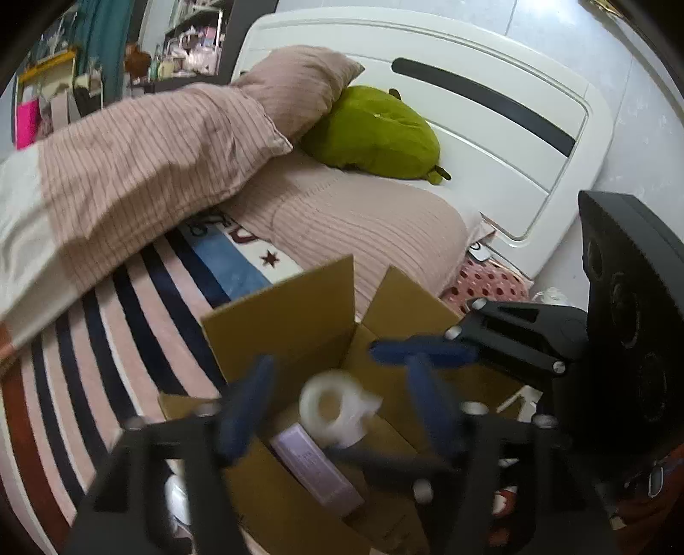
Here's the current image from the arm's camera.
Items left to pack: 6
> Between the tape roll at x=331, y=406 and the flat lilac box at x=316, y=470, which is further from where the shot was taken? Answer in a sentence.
Of the flat lilac box at x=316, y=470 and the tape roll at x=331, y=406, the one farther from the camera is the tape roll.
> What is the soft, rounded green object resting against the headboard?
It appears to be a plush toy or cushion.
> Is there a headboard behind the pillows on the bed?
Yes, there is.
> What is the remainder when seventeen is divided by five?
The remainder is two.
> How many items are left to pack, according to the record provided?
6 items
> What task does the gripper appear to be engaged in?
Placing or retrieving items in a box
